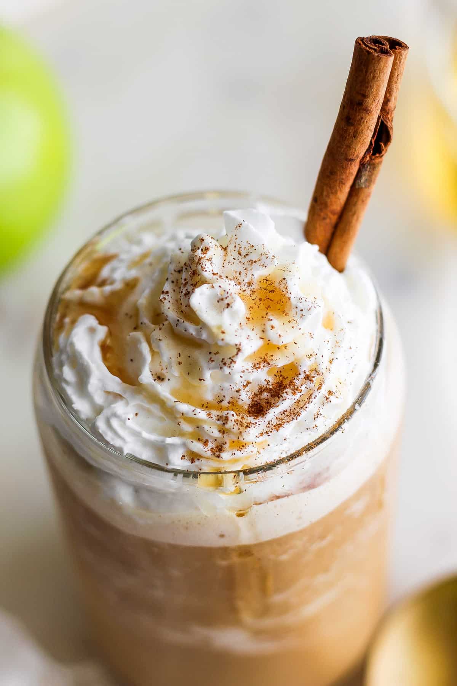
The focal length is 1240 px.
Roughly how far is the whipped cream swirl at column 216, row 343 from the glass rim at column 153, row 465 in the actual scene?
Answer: Just about 2.7 centimetres.
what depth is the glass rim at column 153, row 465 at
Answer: 24.0 centimetres.
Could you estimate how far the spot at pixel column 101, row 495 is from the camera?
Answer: I'd estimate 25.3 centimetres.
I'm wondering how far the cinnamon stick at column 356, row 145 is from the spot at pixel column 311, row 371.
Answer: I get 4.7 centimetres.
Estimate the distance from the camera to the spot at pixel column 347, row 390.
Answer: Its depth is about 25.0 centimetres.
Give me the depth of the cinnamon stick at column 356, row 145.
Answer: Maybe 25.1 centimetres.
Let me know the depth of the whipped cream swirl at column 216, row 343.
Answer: Close to 24.6 centimetres.
